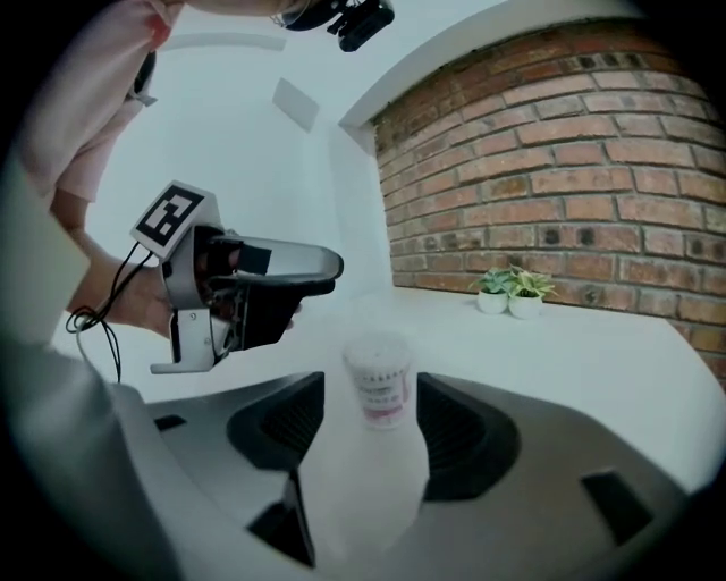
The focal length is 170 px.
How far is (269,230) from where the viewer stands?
1.759 feet

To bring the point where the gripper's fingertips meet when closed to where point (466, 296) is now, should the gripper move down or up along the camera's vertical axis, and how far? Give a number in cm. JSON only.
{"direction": "up", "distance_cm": 3.4}

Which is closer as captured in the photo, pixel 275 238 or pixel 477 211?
pixel 477 211

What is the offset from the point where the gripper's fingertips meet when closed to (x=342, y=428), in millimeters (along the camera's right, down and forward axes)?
(-19, 79, 29)

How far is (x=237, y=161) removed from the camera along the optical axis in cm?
43.3

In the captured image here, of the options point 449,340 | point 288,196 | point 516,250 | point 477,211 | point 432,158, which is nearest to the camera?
point 449,340

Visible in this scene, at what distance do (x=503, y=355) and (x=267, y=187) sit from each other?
2.562ft

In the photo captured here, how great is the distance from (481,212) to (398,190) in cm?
30.0

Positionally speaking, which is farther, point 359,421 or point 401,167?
point 401,167

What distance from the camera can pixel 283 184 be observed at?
21.21 inches

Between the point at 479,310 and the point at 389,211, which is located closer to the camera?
the point at 479,310

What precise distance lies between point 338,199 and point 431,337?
50.9 cm

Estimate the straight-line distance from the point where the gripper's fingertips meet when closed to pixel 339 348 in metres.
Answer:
0.186

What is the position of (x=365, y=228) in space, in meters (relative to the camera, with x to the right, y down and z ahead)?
(-0.011, -0.219, 0.596)

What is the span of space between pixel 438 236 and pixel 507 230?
0.193 m

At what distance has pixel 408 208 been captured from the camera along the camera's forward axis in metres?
0.534

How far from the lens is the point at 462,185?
379 mm

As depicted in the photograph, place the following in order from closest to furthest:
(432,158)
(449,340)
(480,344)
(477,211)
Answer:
(480,344)
(449,340)
(477,211)
(432,158)

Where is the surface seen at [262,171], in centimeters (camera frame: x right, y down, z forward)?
(-38.6, -42.7, 49.0)

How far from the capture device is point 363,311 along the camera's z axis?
0.449 meters

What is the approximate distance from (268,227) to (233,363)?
0.463 m

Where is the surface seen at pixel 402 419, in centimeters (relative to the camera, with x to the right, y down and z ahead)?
(3.0, 11.8, 13.2)

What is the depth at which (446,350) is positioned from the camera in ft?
0.748

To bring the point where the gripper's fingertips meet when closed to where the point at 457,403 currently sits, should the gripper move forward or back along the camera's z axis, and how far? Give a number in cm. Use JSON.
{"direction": "back", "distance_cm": 5.3}

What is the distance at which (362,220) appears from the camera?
58.6 cm

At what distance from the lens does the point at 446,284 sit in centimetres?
49.1

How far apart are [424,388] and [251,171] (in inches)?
29.85
